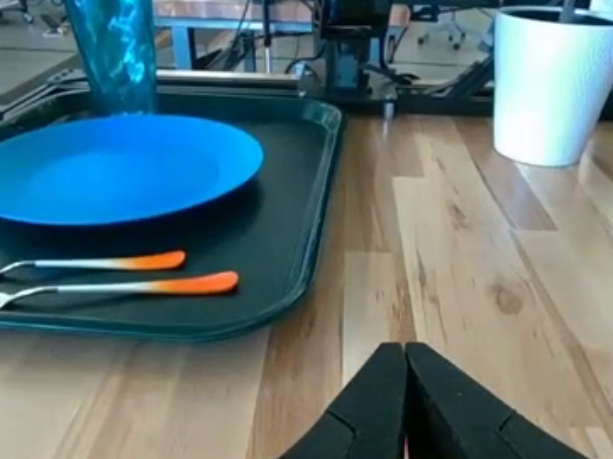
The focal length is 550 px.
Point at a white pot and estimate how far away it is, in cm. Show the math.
Pixel: (557, 61)
Endpoints: (550, 167), (565, 20)
Size in pixels = sqrt((565 - 550)**2 + (167 - 20)**2) = 148 px
Real size ~ 14.0 cm
Distance from the camera = focal length * real size / size in pixels = 550 * 14.0 / 148 = 52.0 cm
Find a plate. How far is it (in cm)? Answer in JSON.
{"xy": [112, 166], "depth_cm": 51.8}
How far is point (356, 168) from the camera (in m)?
0.54
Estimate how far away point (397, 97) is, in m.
0.69
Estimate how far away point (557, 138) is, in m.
0.55
